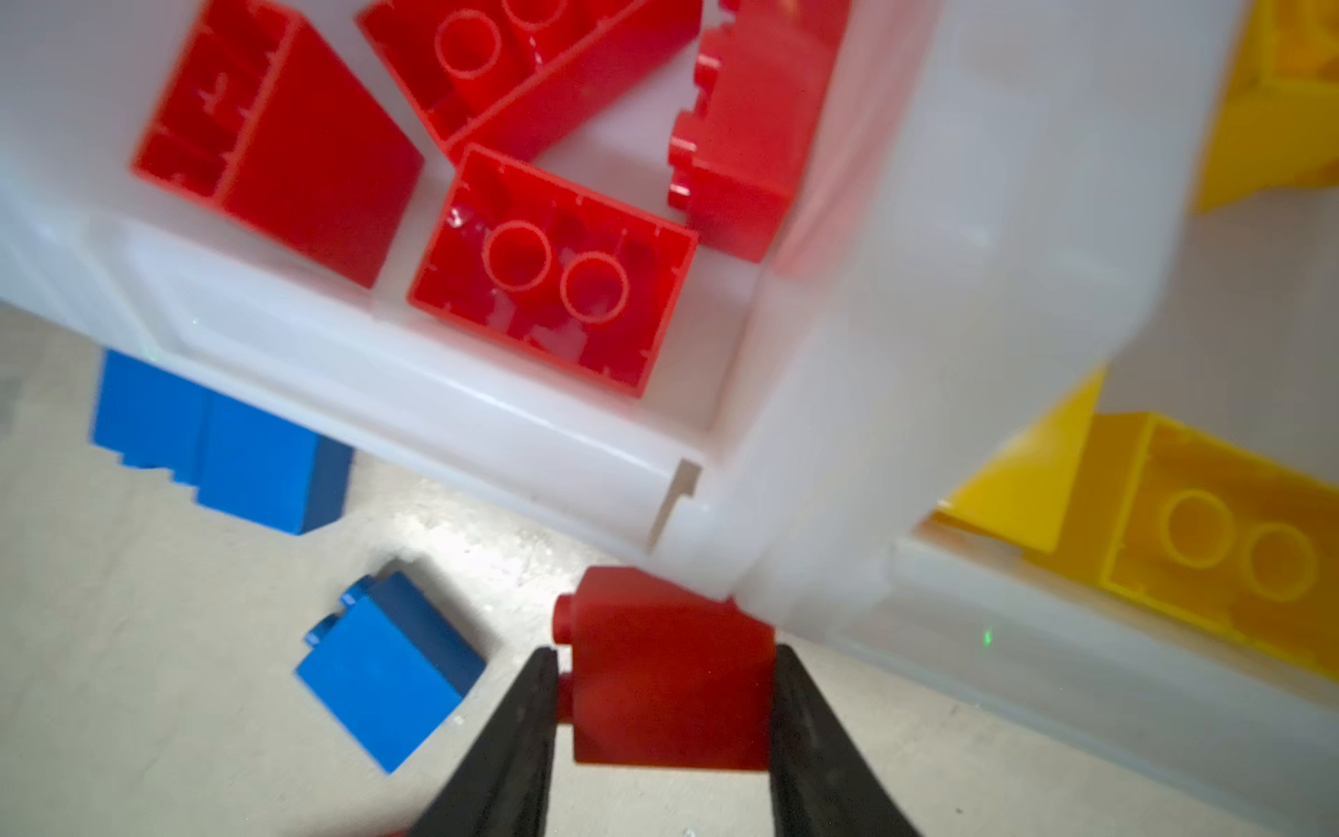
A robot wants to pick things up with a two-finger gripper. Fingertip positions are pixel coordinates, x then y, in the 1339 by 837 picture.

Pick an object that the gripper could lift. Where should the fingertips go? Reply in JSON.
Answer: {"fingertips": [[293, 624], [510, 696]]}

